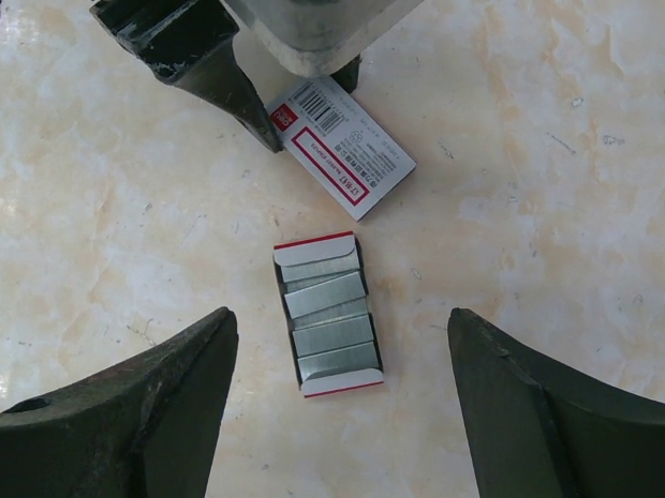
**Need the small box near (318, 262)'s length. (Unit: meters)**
~0.071 m

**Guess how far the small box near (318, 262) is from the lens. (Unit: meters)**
~0.214 m

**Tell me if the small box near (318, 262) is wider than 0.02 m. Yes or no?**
Yes

